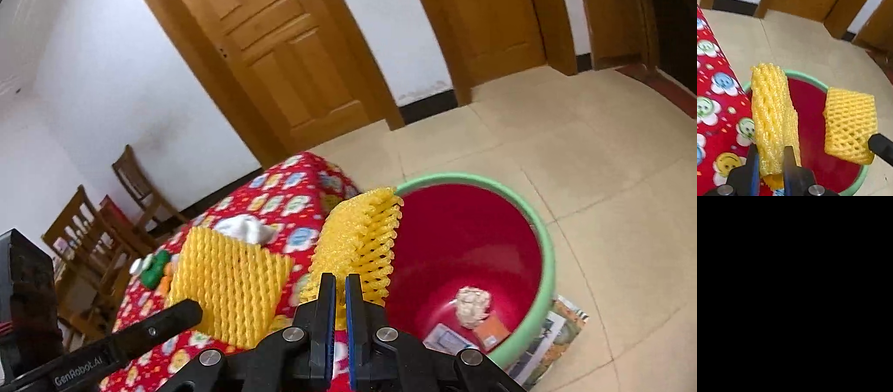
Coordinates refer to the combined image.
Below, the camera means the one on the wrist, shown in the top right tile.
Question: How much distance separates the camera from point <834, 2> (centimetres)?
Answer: 198.3 centimetres

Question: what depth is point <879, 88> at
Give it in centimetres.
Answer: 181.1 centimetres

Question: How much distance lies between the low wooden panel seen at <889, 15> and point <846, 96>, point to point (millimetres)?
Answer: 2224 millimetres

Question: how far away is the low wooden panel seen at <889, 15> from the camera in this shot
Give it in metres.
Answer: 1.969 metres

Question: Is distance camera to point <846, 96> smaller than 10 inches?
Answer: yes

